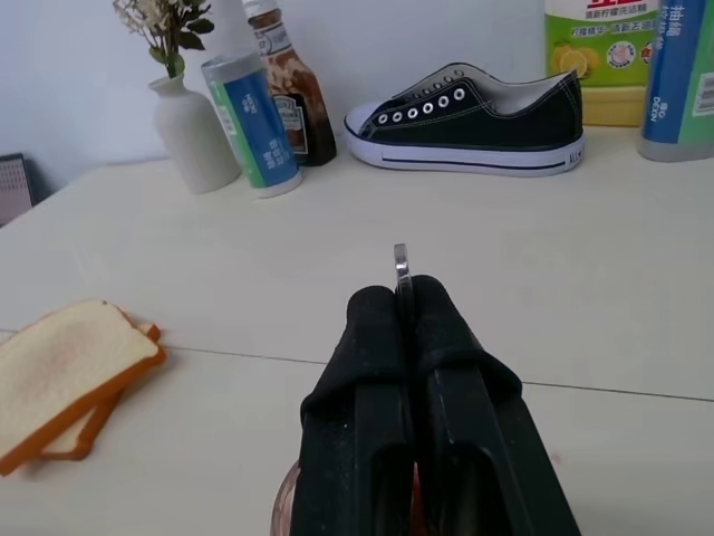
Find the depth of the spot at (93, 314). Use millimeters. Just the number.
358
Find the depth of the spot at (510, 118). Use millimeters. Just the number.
398
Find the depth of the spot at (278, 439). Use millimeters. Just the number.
245
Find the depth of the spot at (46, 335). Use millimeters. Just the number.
349
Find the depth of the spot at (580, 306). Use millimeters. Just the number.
266
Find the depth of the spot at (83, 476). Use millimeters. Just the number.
261
